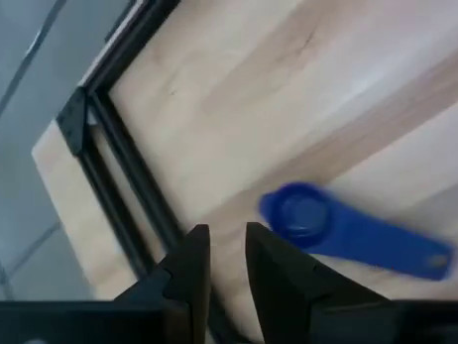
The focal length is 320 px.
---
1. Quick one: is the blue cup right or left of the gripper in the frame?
right
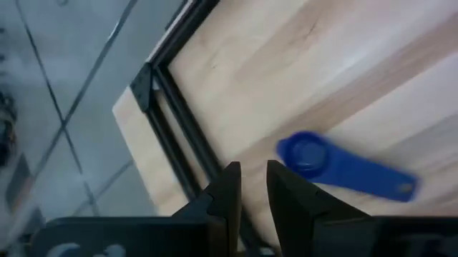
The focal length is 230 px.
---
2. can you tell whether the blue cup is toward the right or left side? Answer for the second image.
right
